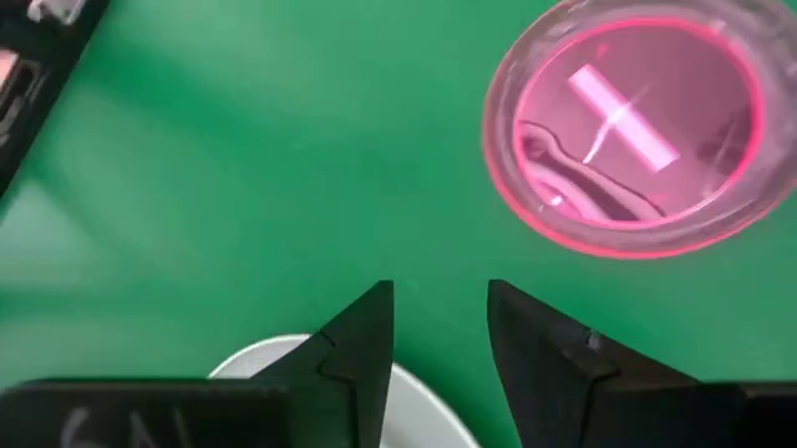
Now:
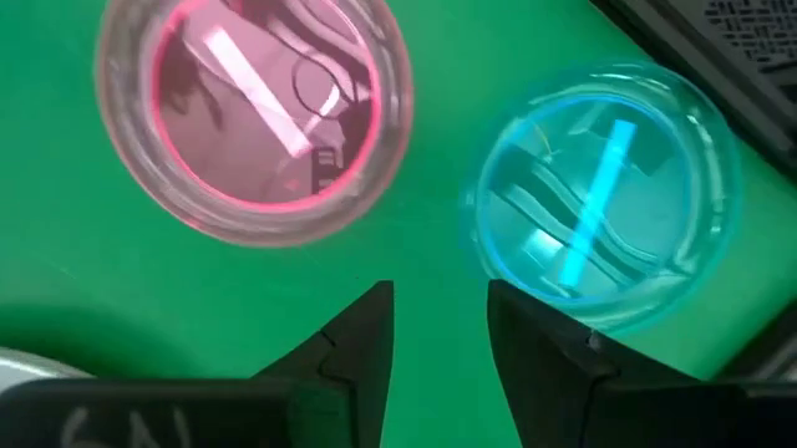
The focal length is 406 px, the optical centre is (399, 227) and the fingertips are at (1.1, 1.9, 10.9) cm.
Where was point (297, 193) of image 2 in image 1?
[688, 202]
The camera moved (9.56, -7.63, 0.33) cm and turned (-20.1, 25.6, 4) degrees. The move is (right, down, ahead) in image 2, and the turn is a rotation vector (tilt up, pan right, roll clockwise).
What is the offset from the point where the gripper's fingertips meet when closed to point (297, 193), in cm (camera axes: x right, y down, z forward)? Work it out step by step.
Same point in image 1: (688, 202)
Lens distortion: small
Corrected for the turn = (688, 202) rotated by (20.1, -25.6, -4) degrees = (474, 54)
Shift in x = 474 - 297 = 177 px
Pixels from centre = 474 - 399 = 75 px
Depth = (focal length × move right - pixels from centre × move ahead) / shift = (406 × 9.56 - 75 × 0.33) / 177 = (3881.36 - 24.75) / 177 = 3856.61 / 177 = 21.8 cm
Right of the camera = (x - centre x) × depth / focal length = (297 - 399) × 21.8 / 406 = -5.5 cm
Down from the camera = (y - centre y) × depth / focal length = (193 - 227) × 21.8 / 406 = -1.8 cm
Offset = (right, down, depth) - fingertips = (-5.5, -1.8, 21.8) - (1.1, 1.9, 10.9) = (-6.6, -3.7, 10.9) cm
Would the fingertips close on that exact spot? no
